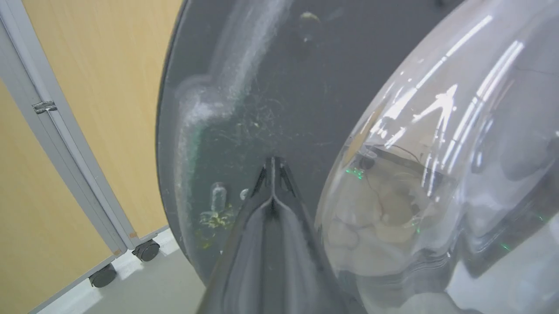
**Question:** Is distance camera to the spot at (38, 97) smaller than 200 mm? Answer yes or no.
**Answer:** No

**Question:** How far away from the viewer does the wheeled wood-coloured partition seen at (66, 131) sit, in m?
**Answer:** Around 0.452 m

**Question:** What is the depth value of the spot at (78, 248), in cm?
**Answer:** Around 54.7 cm

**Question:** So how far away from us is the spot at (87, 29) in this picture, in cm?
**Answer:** Around 41.7 cm

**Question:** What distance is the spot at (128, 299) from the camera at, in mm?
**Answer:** Around 579 mm

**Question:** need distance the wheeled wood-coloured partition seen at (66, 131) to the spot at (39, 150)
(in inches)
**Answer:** Around 2.5 in

